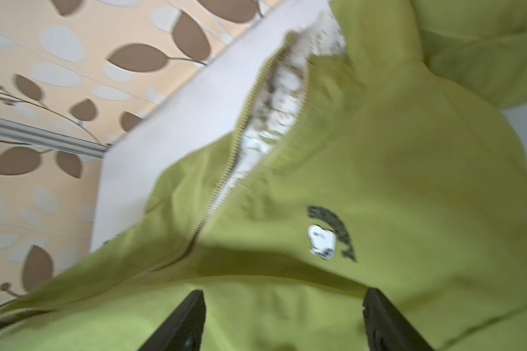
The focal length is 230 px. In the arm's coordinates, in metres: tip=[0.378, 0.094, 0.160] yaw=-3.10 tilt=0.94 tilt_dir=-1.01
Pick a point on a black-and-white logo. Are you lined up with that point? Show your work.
Black-and-white logo: pixel (321, 242)
Spot straight below the gripper: (361, 277)
Error right in the image ≈ -0.032 m
Error up in the image ≈ 0.024 m
Image right, in the arm's axes = (cos(yaw), sin(yaw)) = (cos(-3.10), sin(-3.10)) = (-0.999, -0.042)
Image up, in the arm's axes = (-sin(yaw), cos(yaw)) = (0.042, -0.999)
Move = error right × image right + error up × image up = -0.032 × (-0.999, -0.042) + 0.024 × (0.042, -0.999) = (0.033, -0.023) m
Goal = tip + move = (0.378, 0.094) + (0.033, -0.023) = (0.411, 0.071) m
Distance to move = √(0.033² + (-0.023)²) = 0.040 m
Lined up (within 0.02 m)? 0.040 ≥ 0.02, so no
